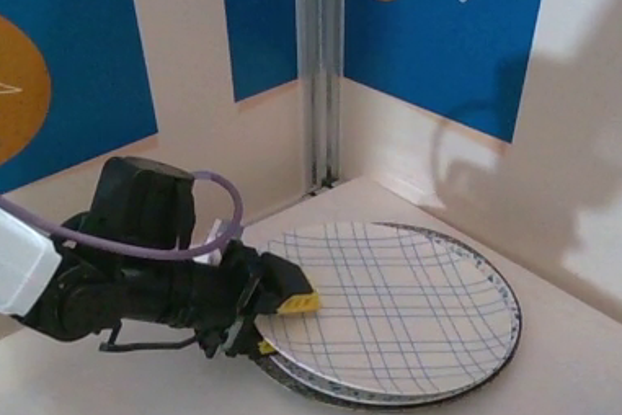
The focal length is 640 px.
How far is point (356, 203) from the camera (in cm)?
81.8
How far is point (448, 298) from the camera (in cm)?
63.2
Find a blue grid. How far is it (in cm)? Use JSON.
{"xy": [390, 307], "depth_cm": 63.1}
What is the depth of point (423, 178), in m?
0.773
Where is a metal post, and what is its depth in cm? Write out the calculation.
Location: (320, 40)
Edges: (297, 50), (342, 50)
Size in pixels = 342 - 297 = 45 px
True size ≈ 5.4 cm
Distance = focal length × true size / size in pixels = 640 × 5.4 / 45 = 76.8 cm
